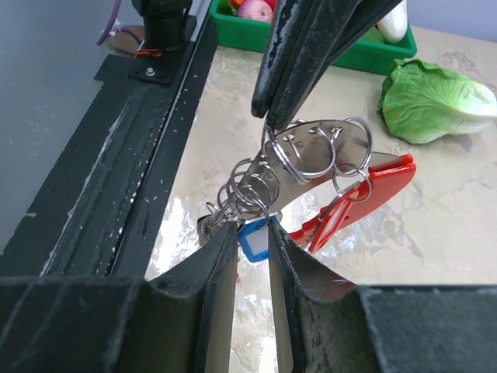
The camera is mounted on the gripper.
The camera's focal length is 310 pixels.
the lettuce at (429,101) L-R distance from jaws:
26.4 centimetres to the right
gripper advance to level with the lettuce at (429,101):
31.4 centimetres
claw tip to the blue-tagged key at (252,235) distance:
0.5 centimetres
